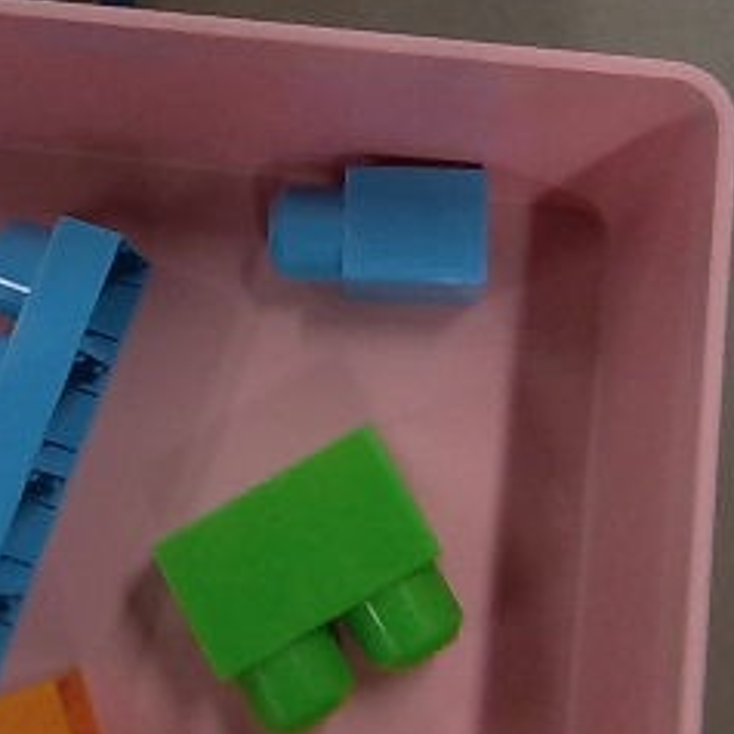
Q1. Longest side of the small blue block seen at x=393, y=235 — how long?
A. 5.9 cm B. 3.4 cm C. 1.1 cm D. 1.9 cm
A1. A.

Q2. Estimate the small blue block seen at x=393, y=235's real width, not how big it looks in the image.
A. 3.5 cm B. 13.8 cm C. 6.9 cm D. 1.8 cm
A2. A.

